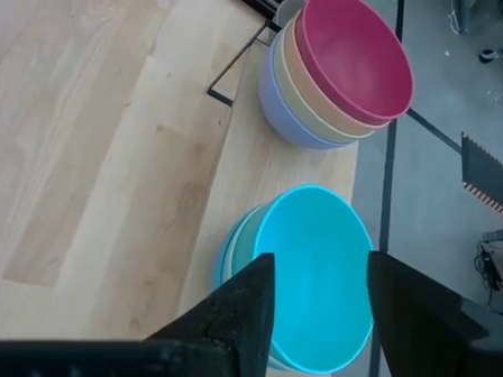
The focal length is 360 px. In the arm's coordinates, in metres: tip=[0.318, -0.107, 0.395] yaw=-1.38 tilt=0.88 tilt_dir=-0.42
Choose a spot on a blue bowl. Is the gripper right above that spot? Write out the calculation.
Blue bowl: pixel (289, 127)
Going straight down, the gripper lands at: (98, 310)
Error right in the image: about 0.127 m
Error up in the image: about 0.184 m
Image right, in the arm's axes = (cos(yaw), sin(yaw)) = (cos(-1.38), sin(-1.38)) = (0.190, -0.982)
Image up, in the arm's axes = (-sin(yaw), cos(yaw)) = (0.982, 0.190)
Move = error right * image right + error up * image up = 0.127 * (0.190, -0.982) + 0.184 * (0.982, 0.190) = (0.205, -0.090) m
Goal = tip + move = (0.318, -0.107) + (0.205, -0.090) = (0.523, -0.197) m
Distance to move = sqrt(0.205^2 + (-0.090)^2) = 0.224 m
Lined up (within 0.02 m)? 0.224 >= 0.02, so no
